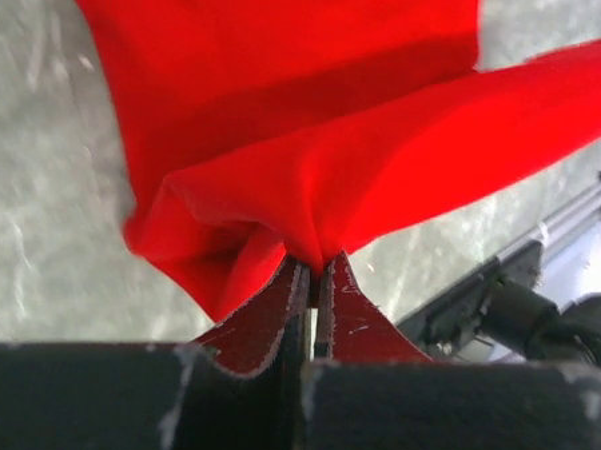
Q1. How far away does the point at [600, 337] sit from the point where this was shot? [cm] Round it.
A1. 42 cm

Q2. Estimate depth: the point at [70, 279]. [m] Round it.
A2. 0.25 m

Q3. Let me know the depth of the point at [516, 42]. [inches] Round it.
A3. 16 in

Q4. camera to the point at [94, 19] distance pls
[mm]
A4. 208 mm

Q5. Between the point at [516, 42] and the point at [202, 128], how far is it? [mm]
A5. 294 mm

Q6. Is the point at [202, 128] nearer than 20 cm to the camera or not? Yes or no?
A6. no

